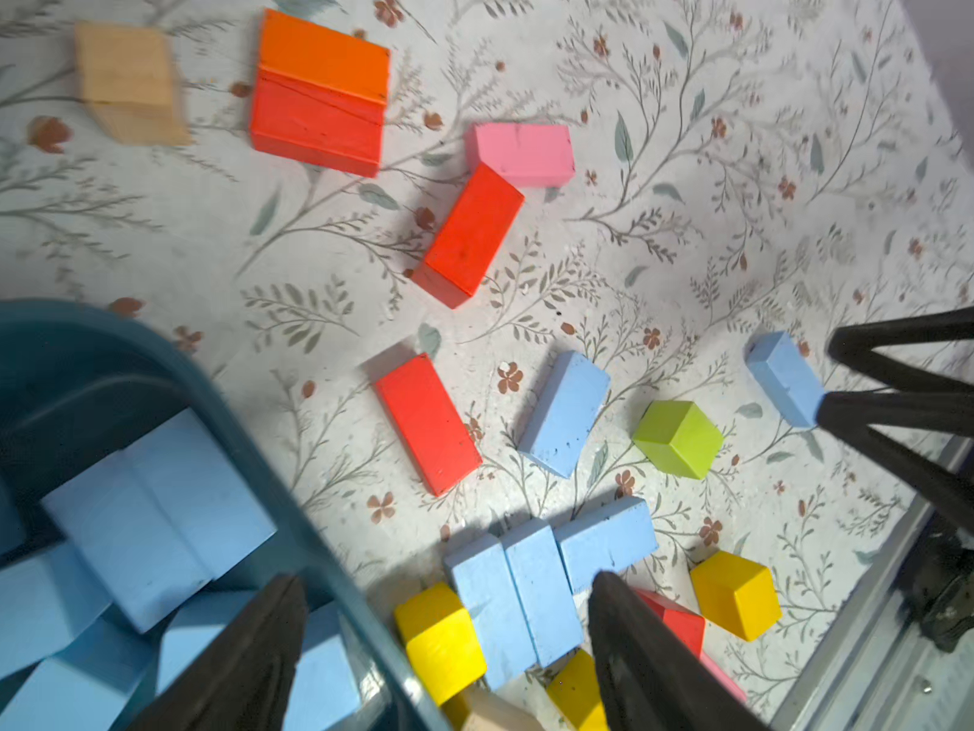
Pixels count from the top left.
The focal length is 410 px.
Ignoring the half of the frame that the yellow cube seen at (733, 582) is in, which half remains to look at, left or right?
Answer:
Left
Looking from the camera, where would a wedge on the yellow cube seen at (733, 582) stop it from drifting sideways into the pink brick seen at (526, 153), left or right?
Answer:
Left
